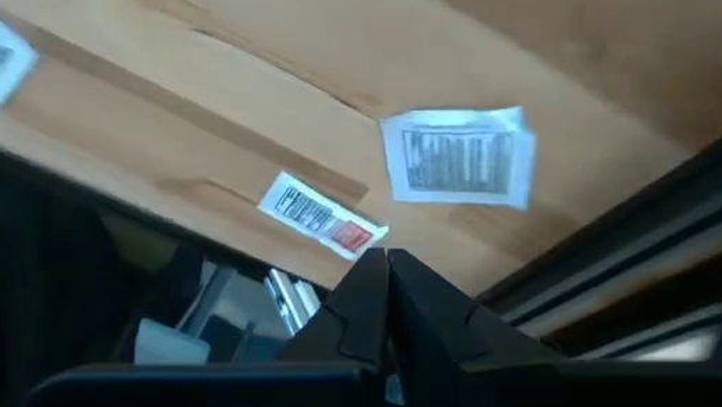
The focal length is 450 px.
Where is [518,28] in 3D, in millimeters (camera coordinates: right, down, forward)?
(53, -59, 152)

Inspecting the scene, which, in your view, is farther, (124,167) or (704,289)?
(124,167)

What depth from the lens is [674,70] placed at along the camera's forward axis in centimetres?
15.3

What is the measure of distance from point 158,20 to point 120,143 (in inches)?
3.60

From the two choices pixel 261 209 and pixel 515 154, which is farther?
pixel 261 209

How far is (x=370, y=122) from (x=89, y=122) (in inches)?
6.00

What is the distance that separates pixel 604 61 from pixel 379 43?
7.8 cm

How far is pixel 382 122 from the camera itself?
0.194 meters

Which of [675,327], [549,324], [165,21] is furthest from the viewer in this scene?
[549,324]

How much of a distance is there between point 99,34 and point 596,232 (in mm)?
239

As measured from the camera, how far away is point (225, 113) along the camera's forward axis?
0.208 metres

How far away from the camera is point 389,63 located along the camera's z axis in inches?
6.75

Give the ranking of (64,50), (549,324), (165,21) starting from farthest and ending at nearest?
(549,324) → (64,50) → (165,21)

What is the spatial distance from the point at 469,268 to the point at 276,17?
171 millimetres

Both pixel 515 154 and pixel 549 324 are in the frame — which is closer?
pixel 515 154

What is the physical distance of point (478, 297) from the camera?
0.905ft

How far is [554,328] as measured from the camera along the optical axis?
0.822 ft

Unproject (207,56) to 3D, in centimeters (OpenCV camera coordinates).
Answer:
(-6.5, -6.2, 18.5)

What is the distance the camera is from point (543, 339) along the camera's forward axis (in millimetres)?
260

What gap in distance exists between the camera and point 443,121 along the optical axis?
0.614 feet

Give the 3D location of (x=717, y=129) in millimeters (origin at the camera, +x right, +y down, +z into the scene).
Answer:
(129, -27, 166)

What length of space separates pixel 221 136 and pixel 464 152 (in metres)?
0.117

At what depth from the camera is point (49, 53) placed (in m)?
0.200
